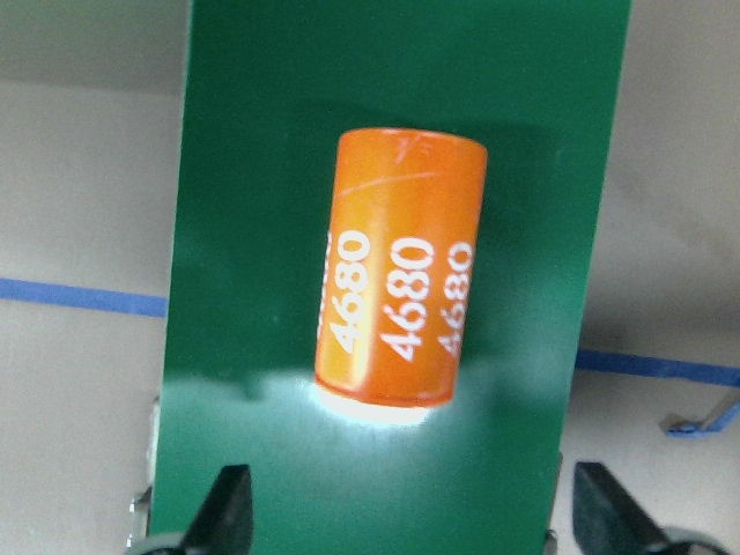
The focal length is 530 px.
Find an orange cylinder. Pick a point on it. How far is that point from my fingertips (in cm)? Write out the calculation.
Where the fingertips would meet: at (414, 471), depth ~ 16.0 cm
Orange cylinder: at (407, 184), depth ~ 15.2 cm
Ahead = object depth - fingertip depth = 15.2 - 16.0 = -0.8 cm
Right of the fingertips ~ -0.3 cm
Down from the fingertips ~ -8.5 cm
Straight-line distance = sqrt(ahead**2 + right**2 + down**2) = sqrt((-0.8)**2 + (-0.3)**2 + (-8.5)**2) = 8.5 cm
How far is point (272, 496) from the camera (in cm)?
19.9
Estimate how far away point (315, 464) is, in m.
0.198
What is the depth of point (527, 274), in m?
0.193
